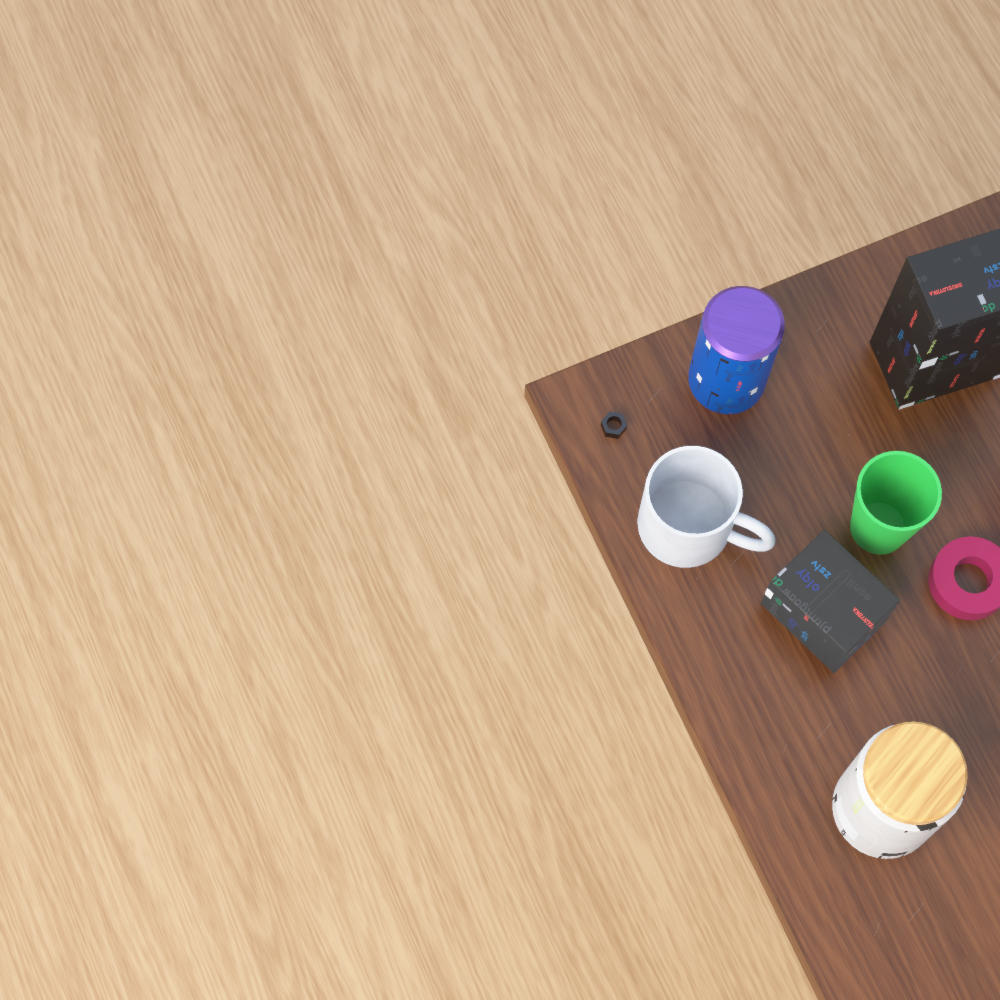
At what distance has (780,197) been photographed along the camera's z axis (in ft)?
9.55

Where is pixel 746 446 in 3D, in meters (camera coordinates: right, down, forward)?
(0.208, -0.045, 1.828)

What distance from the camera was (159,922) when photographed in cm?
257.3

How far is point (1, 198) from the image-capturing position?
2.89m

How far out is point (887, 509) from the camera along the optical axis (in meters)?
1.81

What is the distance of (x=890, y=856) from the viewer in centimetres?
169.7

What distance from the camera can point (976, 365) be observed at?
1800mm

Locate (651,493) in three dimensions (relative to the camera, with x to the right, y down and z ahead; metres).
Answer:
(0.126, -0.005, 1.802)

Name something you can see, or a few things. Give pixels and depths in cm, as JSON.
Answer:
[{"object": "cup", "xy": [893, 501], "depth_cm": 180.0}, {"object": "box", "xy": [829, 601], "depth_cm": 171.7}]

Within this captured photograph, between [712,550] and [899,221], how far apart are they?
1265 mm

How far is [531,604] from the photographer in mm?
2714

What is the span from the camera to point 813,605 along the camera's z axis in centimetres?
171.5

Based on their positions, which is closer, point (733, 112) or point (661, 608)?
point (661, 608)

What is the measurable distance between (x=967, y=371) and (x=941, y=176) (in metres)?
1.19

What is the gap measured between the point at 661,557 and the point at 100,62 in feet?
4.94

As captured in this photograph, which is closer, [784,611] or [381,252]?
[784,611]

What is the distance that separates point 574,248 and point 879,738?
1.39 meters

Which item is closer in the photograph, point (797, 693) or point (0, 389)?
point (797, 693)
